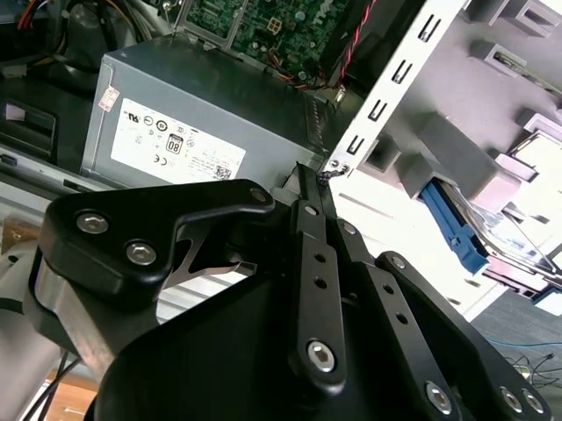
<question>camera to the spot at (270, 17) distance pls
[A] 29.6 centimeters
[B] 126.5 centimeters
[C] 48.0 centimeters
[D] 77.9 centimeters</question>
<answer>A</answer>
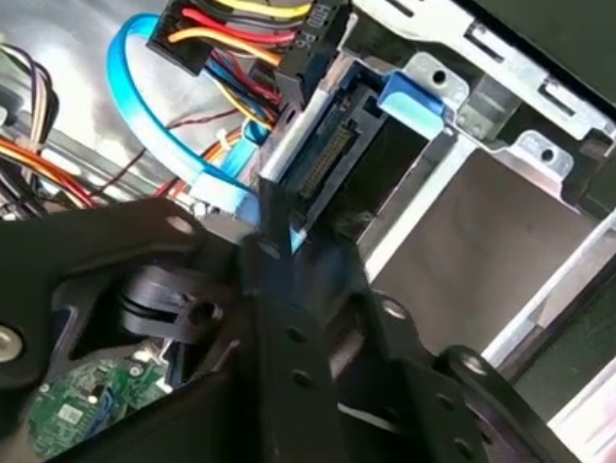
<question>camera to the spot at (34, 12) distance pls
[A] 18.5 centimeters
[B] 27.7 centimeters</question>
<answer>B</answer>
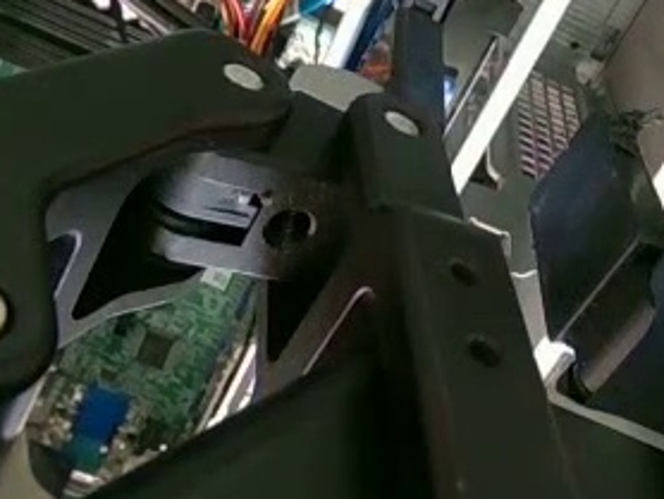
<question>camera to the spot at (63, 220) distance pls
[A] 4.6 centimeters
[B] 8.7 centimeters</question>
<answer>B</answer>
